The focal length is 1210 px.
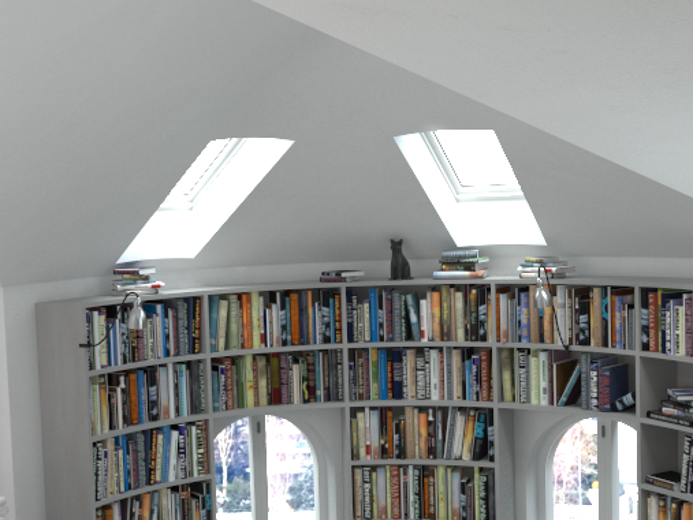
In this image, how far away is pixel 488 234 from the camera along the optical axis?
778cm

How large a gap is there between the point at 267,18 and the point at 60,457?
2936 mm

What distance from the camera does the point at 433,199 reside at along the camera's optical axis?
7.47 m

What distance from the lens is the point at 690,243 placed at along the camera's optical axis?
694 centimetres

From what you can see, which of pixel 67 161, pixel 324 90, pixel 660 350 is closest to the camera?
pixel 67 161

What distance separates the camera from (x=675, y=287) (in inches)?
266

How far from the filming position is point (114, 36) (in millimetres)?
4701

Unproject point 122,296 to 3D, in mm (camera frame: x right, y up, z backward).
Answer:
(-1332, -219, -7119)

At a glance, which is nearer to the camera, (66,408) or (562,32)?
(562,32)

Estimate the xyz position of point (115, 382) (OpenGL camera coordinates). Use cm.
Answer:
(-137, -73, -706)

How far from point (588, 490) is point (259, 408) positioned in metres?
22.3

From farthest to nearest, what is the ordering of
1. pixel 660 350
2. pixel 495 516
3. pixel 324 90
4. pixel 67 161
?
pixel 495 516 > pixel 660 350 > pixel 324 90 > pixel 67 161

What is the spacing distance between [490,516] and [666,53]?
483 cm

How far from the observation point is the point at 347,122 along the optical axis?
22.1ft

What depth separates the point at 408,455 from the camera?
781 centimetres

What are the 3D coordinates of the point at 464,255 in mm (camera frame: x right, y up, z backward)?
(724, 23, -7665)

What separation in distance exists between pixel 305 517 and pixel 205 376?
63.5ft

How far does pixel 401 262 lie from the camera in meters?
7.77

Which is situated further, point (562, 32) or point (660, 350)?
point (660, 350)

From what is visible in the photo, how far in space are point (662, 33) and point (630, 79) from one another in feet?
0.88

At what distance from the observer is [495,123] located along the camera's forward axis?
6.56 metres

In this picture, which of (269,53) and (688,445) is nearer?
(269,53)

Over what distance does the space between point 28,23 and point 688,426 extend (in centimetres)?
424
